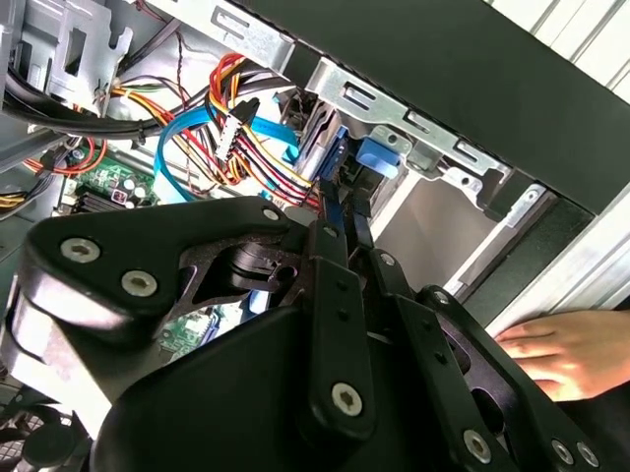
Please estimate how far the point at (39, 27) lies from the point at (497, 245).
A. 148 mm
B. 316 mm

B.

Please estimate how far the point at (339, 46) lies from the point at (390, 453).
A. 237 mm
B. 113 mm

B.

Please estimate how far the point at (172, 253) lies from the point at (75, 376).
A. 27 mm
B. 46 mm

A.

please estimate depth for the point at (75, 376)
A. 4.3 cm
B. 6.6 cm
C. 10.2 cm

B.

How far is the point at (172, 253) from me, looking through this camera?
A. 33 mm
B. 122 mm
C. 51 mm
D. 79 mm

D.

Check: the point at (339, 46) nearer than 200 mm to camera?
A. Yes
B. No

A.

